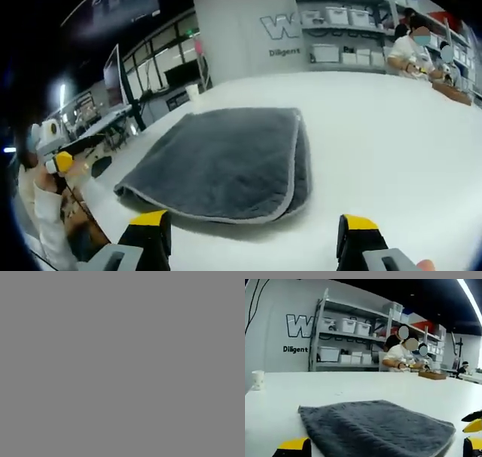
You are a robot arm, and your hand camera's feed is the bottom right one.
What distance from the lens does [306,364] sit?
2606 millimetres

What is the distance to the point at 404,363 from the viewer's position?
5.581 ft

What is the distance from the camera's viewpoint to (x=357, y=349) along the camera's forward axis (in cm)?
324.2

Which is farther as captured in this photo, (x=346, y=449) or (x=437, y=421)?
(x=437, y=421)

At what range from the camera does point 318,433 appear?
0.849 ft

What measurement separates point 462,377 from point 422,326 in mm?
2614

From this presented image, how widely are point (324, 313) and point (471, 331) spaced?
19.290 ft

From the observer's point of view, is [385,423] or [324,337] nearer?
[385,423]

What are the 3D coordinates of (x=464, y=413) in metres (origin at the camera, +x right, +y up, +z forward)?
(0.435, -0.192, 0.436)

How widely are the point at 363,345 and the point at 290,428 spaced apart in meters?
3.118

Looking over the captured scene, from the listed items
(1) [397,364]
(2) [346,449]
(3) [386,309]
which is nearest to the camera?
(2) [346,449]

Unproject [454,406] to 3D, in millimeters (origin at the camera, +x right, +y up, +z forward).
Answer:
(442, -181, 527)

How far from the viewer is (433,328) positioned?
4.782 metres

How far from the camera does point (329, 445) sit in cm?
22.9

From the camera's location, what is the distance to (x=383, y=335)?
133.42 inches

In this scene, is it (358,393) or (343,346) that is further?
(343,346)

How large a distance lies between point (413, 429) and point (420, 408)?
0.691 ft

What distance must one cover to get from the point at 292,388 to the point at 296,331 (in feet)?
7.229

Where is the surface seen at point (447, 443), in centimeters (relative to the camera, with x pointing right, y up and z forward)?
(18.3, -16.6, 22.0)

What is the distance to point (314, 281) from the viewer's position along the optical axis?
92.56 inches

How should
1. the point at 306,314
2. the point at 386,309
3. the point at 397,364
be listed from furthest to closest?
the point at 386,309 > the point at 306,314 > the point at 397,364

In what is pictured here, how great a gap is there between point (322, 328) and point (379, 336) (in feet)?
5.182

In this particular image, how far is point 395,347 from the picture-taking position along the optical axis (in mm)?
1905
